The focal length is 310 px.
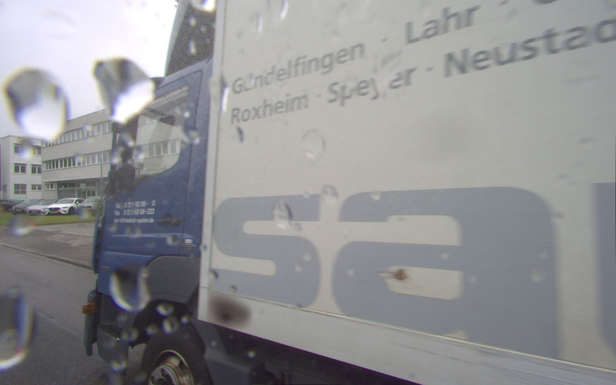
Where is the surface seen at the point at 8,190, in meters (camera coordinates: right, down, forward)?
(-57.18, -1.47, 60.06)

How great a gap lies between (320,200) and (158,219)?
3.99 ft

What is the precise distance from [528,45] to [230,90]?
1.21 metres

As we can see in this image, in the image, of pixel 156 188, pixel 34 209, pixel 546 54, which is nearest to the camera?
pixel 546 54

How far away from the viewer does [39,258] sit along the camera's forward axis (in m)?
8.69

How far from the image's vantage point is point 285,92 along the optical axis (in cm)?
133

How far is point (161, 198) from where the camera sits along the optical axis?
7.17ft

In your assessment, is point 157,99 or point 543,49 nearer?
point 543,49

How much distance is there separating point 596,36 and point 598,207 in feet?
1.83

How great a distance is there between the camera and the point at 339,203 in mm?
1575

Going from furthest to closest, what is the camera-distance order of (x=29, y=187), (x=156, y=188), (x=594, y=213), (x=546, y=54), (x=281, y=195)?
(x=29, y=187) → (x=156, y=188) → (x=281, y=195) → (x=546, y=54) → (x=594, y=213)

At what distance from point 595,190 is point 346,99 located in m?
0.92

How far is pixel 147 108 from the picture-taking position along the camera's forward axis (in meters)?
2.61

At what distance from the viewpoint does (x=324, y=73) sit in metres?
1.31

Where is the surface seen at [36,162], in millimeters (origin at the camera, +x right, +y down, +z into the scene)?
(-53198, -6710, 61642)

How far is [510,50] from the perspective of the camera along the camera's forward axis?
123 cm

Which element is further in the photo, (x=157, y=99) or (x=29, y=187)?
(x=29, y=187)

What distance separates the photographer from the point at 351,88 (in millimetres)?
1285

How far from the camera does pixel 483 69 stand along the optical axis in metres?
1.03

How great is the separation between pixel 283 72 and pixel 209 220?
994mm

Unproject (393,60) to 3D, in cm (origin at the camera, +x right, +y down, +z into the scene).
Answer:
(32, -50, 119)

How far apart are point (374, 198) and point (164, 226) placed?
1538mm

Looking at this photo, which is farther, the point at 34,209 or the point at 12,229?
the point at 34,209
